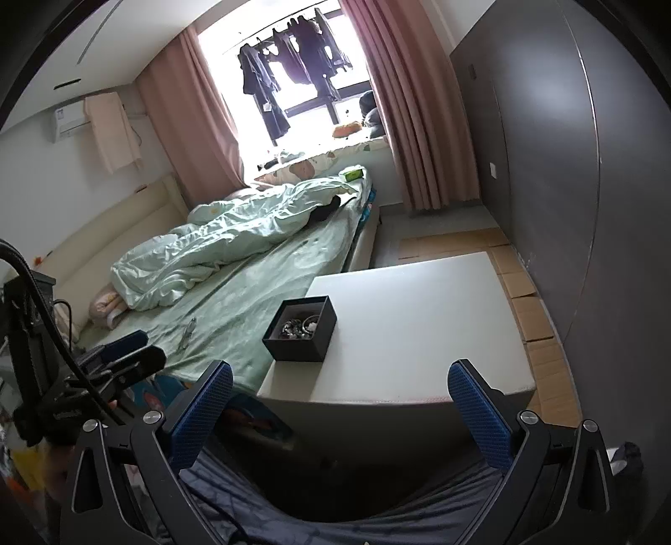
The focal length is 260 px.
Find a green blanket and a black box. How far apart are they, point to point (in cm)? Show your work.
Green blanket: pixel (238, 231), depth ≈ 101.3 cm
Black box: pixel (313, 349), depth ≈ 42.4 cm
Offset in the image plane ≈ 50.9 cm
Depth offset = 101.3 - 42.4 = 58.9 cm
Total distance = √(offset in the image plane² + depth offset²) = √(50.9² + 58.9²) = 77.8 cm
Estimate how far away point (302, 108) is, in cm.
240.9
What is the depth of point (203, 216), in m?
1.598
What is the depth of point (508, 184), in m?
1.040
